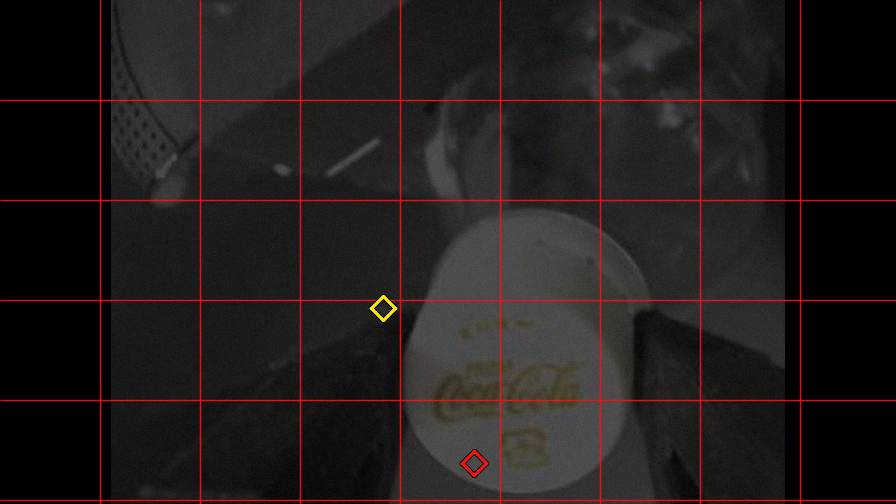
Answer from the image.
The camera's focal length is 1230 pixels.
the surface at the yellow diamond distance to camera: 0.373 m.
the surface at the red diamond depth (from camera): 0.172 m.
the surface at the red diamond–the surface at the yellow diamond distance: 0.202 m.
